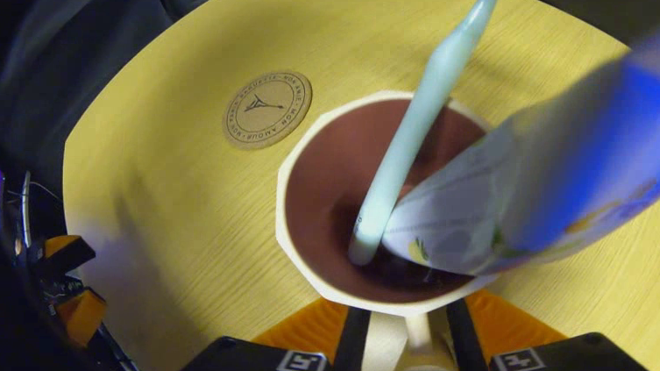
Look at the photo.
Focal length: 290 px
The surface at column 202, row 322 and the surface at column 345, row 55: which of them is farther from the lens?
Answer:
The surface at column 345, row 55.
How far does the surface at column 606, row 289 lie from the point of view of this shot? Give it in cm.
Answer:
Approximately 10.2 cm.
Camera distance of the surface at column 230, row 251? Give it in cm.
Answer:
Approximately 20.5 cm.
I'm trying to figure out if the surface at column 179, row 201 or the surface at column 633, row 253 is closer to the camera. Which?
Answer:
The surface at column 633, row 253.
I'm wondering how far the surface at column 345, row 55 is from the surface at column 230, row 131. Give it in cm.
Answer:
Approximately 13.6 cm.
How long would a straight line from the surface at column 230, row 251 to the surface at column 633, row 253 be? Give it in cm.
Answer:
Approximately 28.9 cm.
